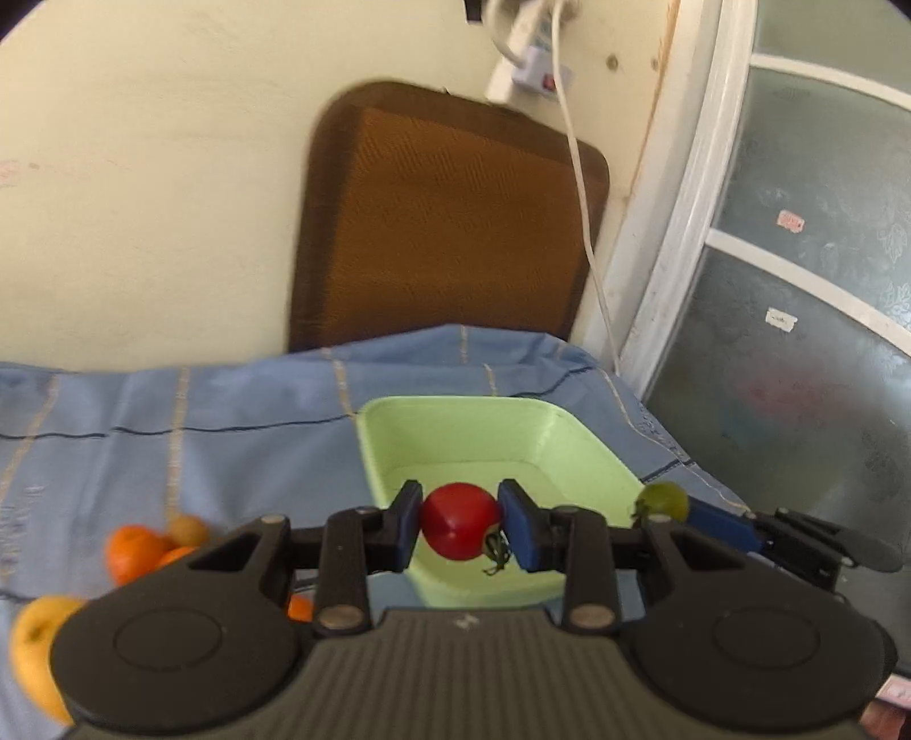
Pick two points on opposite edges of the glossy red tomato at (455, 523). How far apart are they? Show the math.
Real size ≈ 2.7 cm
Endpoints: (438, 554), (477, 485)
Size in pixels = √((477 − 438)² + (554 − 485)²) = 79 px
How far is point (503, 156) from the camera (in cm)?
38.8
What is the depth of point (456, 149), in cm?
36.2
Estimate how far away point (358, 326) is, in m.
0.422
